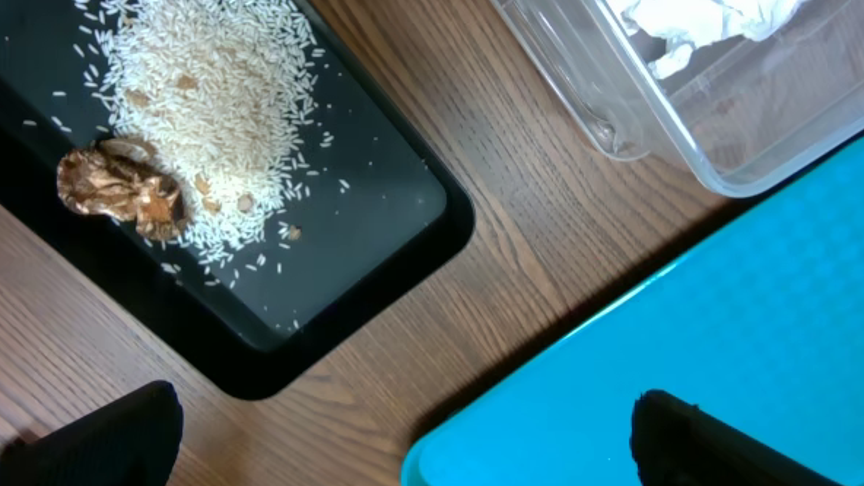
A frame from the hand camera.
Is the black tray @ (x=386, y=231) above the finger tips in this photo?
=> Yes.
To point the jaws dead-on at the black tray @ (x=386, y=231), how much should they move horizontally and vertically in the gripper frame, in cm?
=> To line the gripper up with the black tray @ (x=386, y=231) in its own frame, it should move 1.5 cm to the left and 5.2 cm down.
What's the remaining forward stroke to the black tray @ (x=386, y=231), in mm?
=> About 197 mm, forward only.
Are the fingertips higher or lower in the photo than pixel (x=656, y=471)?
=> The fingertips are higher in the photo.
